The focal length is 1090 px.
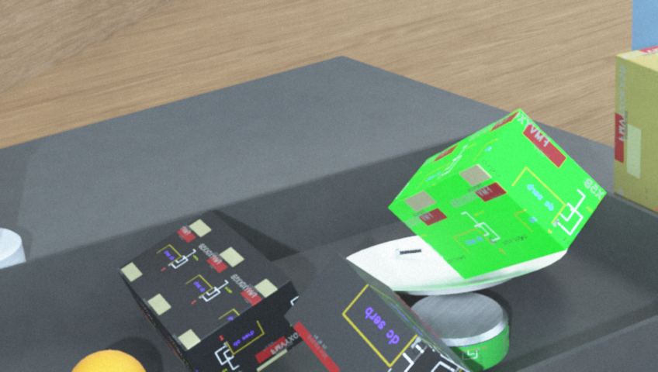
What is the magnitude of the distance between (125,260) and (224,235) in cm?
11.4

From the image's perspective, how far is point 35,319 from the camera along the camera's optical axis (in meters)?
0.988

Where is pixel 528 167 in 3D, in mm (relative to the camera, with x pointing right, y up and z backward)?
(146, 13, -799)

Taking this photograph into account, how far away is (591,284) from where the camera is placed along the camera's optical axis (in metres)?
0.987

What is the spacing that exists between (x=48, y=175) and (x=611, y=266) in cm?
71.9

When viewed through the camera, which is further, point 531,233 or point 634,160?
point 634,160

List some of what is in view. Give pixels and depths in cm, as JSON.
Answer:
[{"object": "box", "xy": [498, 198], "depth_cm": 80.2}]

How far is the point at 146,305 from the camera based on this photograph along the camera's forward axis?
3.017ft

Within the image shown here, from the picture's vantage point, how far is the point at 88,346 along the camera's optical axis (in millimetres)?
968

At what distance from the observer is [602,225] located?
1.009 metres

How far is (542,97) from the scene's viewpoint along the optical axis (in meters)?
3.416

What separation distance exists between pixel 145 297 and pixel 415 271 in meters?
0.245

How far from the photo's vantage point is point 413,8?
459.1 cm

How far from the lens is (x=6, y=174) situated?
1.389 m

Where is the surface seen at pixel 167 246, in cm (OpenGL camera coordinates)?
(-14.5, -5.5, -98.0)

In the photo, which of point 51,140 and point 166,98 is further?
point 166,98

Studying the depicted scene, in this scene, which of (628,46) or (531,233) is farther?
(628,46)

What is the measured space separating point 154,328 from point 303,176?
36.3 centimetres
